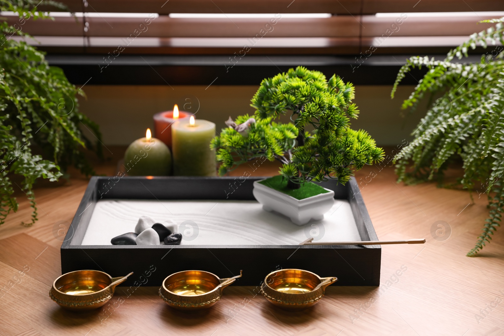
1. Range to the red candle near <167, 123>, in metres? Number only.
1.164
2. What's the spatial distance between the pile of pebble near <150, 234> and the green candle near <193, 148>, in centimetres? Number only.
23.9
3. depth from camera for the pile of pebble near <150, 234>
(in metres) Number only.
0.909
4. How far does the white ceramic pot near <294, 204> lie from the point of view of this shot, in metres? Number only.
0.965
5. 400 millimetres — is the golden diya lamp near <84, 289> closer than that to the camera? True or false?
False.
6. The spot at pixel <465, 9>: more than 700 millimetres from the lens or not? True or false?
True.
